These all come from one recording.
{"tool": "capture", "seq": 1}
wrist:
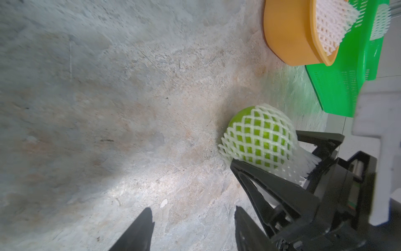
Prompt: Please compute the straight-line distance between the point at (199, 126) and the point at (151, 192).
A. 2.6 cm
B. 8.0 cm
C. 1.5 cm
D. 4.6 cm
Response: B

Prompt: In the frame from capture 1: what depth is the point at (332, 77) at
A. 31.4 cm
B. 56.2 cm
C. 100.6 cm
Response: A

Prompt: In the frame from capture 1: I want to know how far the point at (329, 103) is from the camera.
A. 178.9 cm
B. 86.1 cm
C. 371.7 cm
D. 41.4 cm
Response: D

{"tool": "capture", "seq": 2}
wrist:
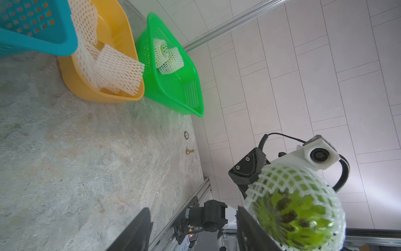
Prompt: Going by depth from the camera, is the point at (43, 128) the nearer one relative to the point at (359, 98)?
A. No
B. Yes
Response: B

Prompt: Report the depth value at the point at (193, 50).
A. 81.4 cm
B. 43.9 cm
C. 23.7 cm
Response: A

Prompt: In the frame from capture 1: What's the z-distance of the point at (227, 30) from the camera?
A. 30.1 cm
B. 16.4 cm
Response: B

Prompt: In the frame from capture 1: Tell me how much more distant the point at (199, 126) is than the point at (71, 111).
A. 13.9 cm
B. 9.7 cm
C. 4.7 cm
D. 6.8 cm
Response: D

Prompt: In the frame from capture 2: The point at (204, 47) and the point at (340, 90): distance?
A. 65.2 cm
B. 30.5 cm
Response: A

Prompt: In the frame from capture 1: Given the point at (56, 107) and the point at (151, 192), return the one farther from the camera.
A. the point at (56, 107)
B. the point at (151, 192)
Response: B

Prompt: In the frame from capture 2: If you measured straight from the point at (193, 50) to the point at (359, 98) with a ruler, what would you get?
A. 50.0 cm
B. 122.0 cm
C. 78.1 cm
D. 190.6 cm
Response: C

